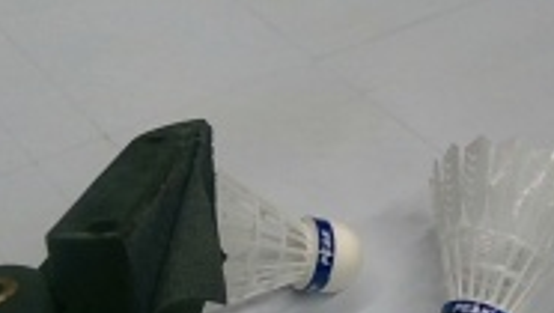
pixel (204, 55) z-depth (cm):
34
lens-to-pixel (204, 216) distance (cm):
10
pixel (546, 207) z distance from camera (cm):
21
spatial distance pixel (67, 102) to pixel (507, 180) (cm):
19
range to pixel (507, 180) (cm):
21
